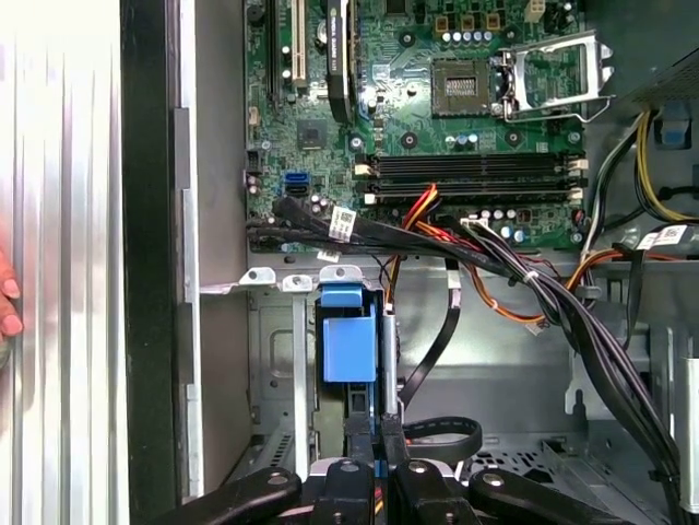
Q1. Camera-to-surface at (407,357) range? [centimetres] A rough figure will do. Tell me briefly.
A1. Maybe 33 cm.

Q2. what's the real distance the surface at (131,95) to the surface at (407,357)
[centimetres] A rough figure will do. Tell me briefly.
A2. approx 25 cm

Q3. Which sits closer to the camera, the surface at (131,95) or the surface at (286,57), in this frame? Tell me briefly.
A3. That would be the surface at (131,95).

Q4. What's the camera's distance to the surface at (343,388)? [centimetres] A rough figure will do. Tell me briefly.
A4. 18 cm, roughly.

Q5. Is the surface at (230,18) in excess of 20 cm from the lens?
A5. yes

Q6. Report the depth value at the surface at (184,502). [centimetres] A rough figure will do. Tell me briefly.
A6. 17 cm or so.

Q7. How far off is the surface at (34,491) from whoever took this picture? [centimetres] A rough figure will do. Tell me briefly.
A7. Depth: 35 cm.

